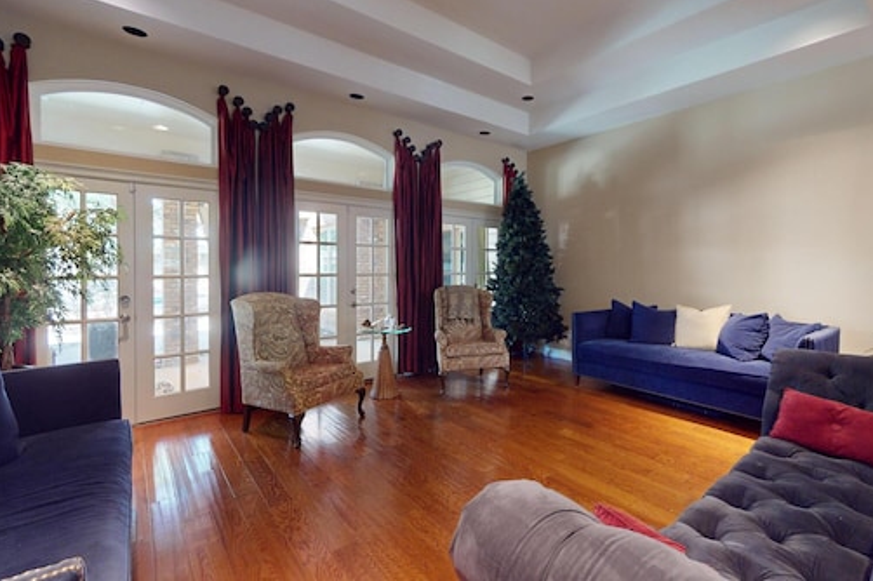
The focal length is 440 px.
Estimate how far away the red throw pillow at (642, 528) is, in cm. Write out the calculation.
Edges: (594, 513), (685, 547)
True span ≈ 21.4 cm
Span in the image = √((685 − 594)² + (547 − 513)²) = 97 px
Depth = focal length × true span / span in the image = 440 × 21.4 / 97 = 97.1 cm
